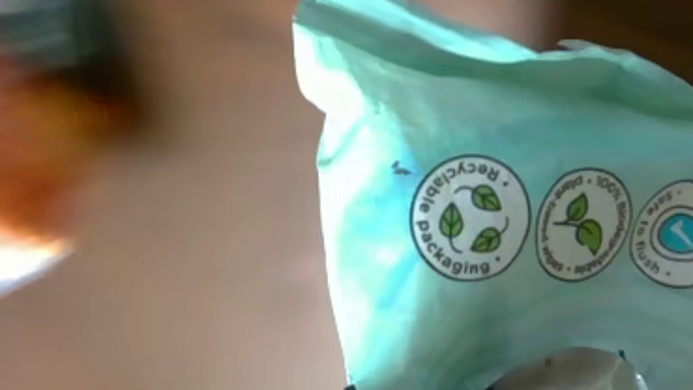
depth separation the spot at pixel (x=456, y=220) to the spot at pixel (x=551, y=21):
3.8 cm.
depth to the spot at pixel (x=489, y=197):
7.8 cm.
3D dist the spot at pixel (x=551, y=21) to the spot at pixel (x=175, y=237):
13.2 cm.
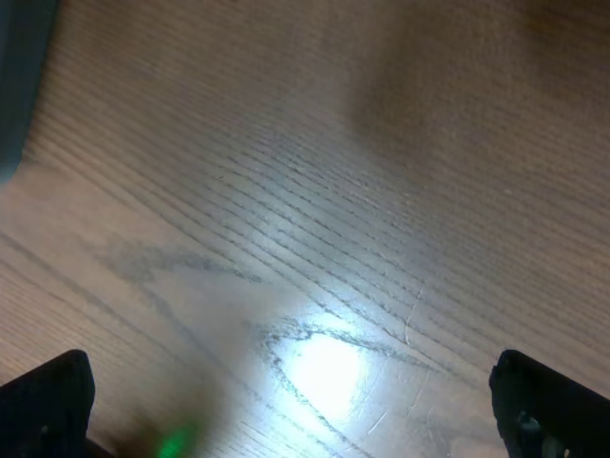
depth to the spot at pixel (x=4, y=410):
6.8 cm.
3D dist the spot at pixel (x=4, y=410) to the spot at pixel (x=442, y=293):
18.6 cm.
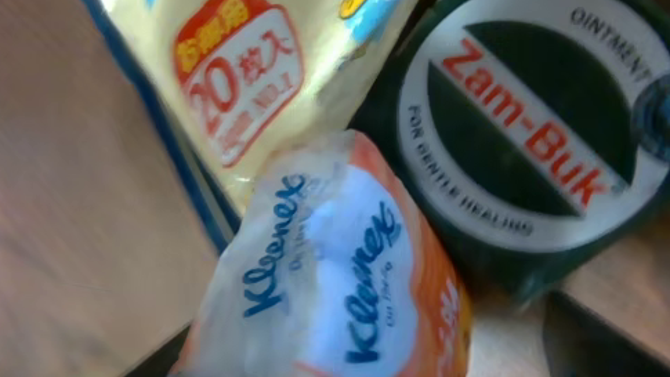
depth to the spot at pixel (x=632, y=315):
11.0 cm.
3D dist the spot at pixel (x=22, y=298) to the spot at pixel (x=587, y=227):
29.7 cm.
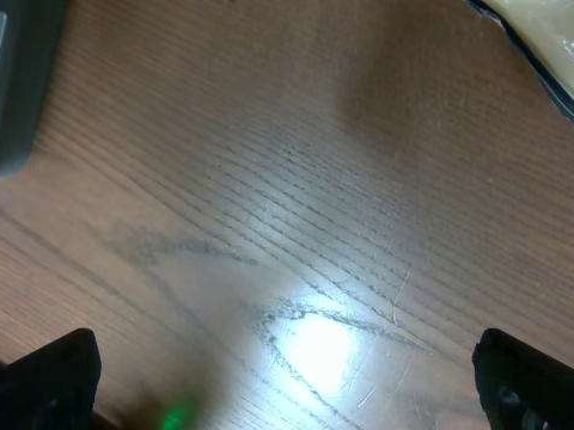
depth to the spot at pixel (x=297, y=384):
24.7 cm.
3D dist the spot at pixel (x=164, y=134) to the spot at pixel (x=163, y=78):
3.1 cm.
